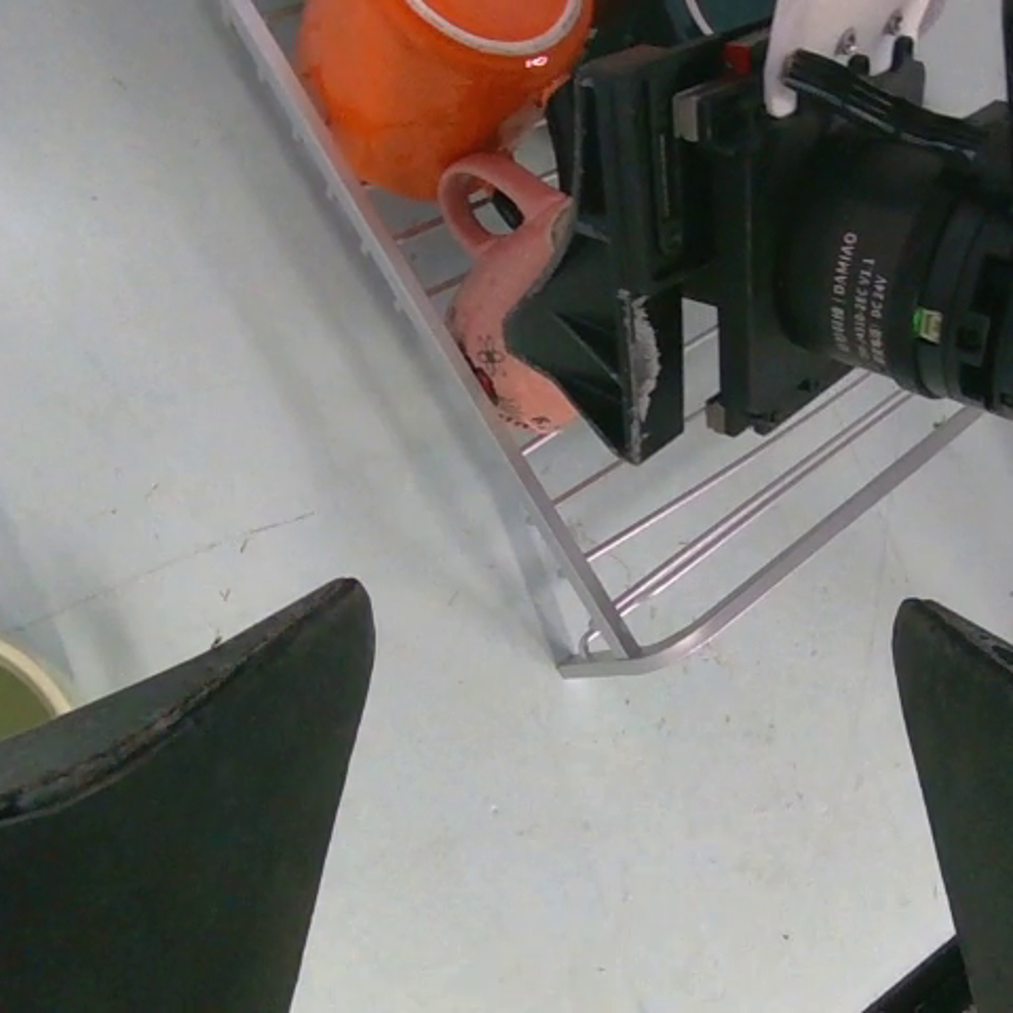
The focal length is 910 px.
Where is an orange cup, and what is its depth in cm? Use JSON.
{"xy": [425, 72], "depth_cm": 28.3}
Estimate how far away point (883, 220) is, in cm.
19.2
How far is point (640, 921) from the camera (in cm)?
39.2
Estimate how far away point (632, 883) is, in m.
0.394
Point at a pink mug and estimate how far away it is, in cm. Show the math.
Location: (511, 258)
Endpoints: (506, 154), (508, 422)
Span in pixels = √((508 - 506)² + (422 - 154)²) = 268 px
Real span ≈ 9.2 cm
Depth = focal length × real span / span in pixels = 910 × 9.2 / 268 = 31.2 cm
